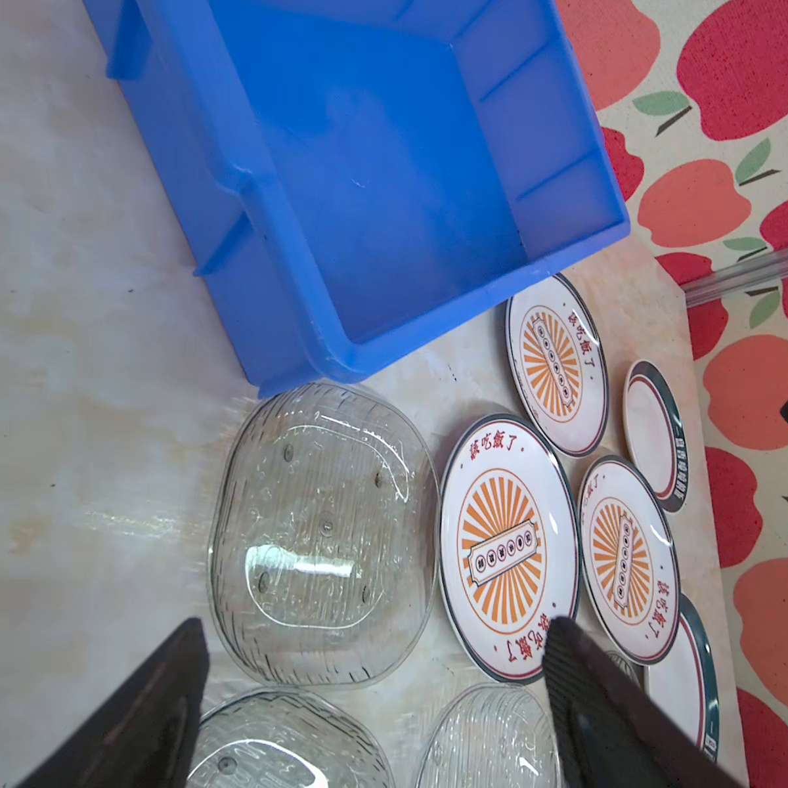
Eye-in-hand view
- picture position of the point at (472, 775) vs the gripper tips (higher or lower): Lower.
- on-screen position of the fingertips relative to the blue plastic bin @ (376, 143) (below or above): Below.
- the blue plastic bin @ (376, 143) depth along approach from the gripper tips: 313 mm.
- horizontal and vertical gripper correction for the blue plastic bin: Right 3 mm / up 91 mm.
